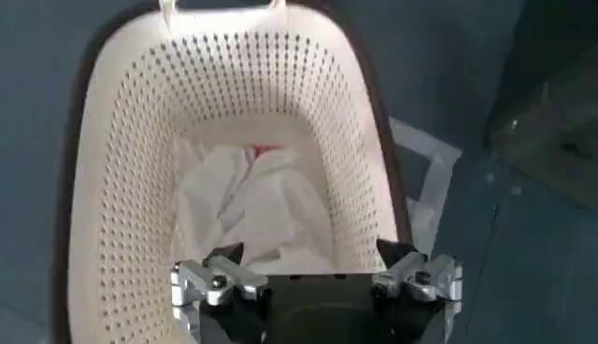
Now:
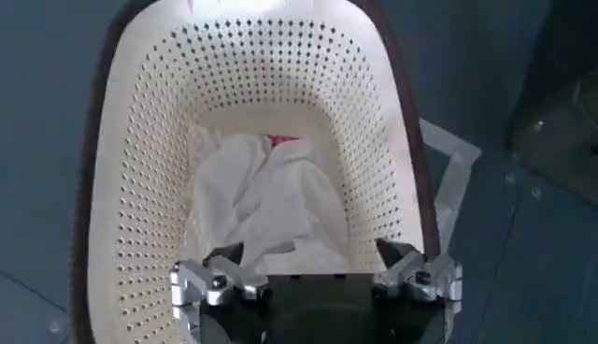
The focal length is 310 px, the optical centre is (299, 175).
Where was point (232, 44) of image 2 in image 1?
[211, 58]
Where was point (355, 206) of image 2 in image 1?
[339, 211]
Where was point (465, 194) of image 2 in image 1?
[448, 195]
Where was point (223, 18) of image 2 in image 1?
[201, 33]
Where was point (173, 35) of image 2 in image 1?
[152, 51]
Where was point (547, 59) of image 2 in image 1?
[519, 61]
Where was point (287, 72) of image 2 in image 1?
[267, 83]
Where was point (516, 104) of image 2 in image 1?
[492, 105]
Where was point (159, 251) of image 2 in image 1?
[144, 266]
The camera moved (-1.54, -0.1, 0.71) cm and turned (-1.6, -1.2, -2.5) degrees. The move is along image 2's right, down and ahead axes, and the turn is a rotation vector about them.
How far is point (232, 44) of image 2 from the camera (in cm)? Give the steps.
Match in image 1: (211, 58)
Lens distortion: small
With the camera's turn undone = (211, 58) rotated by (1.6, 1.2, 2.5) degrees = (222, 45)
Parallax in x = 222 - 232 = -10 px
Pixels from centre = 222 - 299 = -77 px
Depth = (focal length * move right - pixels from centre * move ahead) / parallax = (310 * (-1.54) - (-77) * 0.71) / (-10) = (-477.4 - (-54.67)) / (-10) = -422.73 / (-10) = 42.3 cm
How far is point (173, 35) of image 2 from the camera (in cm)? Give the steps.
Match in image 1: (152, 51)
Lens distortion: small
With the camera's turn undone = (152, 51) rotated by (1.6, 1.2, 2.5) degrees = (164, 36)
Parallax in x = 164 - 173 = -9 px, too small to triangulate
Estimated depth ~ 39.0 cm
